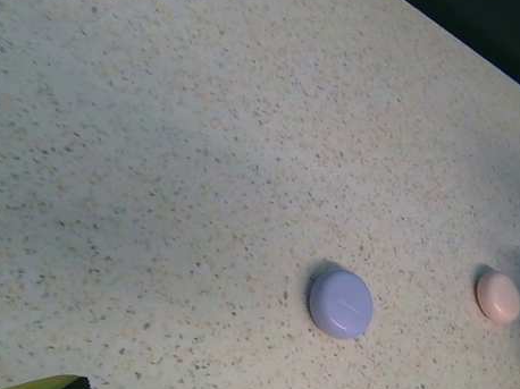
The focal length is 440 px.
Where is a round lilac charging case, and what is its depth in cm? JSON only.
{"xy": [340, 302], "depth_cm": 30.4}
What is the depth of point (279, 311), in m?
0.299
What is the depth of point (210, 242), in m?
0.288
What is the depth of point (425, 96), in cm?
48.4
